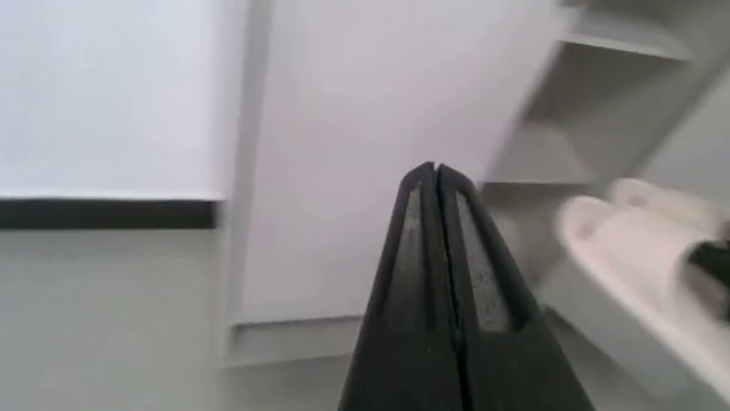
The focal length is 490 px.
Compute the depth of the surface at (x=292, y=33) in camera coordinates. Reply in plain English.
It's 34.4cm away.
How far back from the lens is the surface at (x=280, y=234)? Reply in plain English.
About 48.0cm.
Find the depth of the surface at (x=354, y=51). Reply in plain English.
36.7cm or so.
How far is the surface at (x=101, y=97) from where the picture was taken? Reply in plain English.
It's about 61.0cm away.
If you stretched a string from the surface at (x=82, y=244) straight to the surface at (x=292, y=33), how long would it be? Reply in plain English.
Roughly 63.2cm in a straight line.
